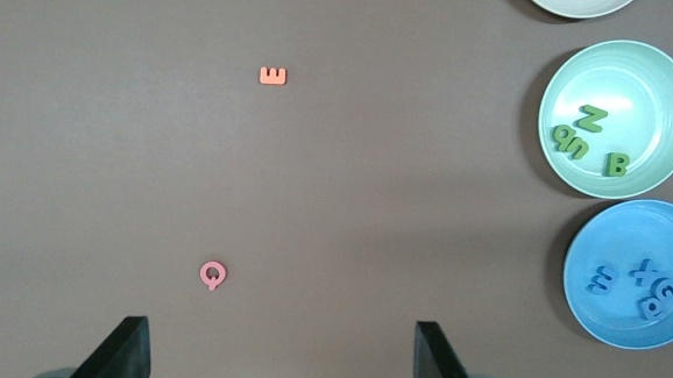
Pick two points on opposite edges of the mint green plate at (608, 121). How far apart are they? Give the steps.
Actual span ≈ 19.6 cm
Edge pixels: (609, 41), (609, 198)
Apparent span = 198 − 41 = 157 px
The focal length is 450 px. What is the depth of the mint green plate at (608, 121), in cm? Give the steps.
Distance = focal length × actual span ÷ apparent span = 450 × 19.6 ÷ 157 = 56.2 cm
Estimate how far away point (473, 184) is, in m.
0.589
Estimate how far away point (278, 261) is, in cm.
59.7
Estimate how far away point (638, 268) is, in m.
0.586
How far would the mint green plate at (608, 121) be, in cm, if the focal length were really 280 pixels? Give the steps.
Distance = focal length × actual span ÷ apparent span = 280 × 19.6 ÷ 157 = 35.0 cm
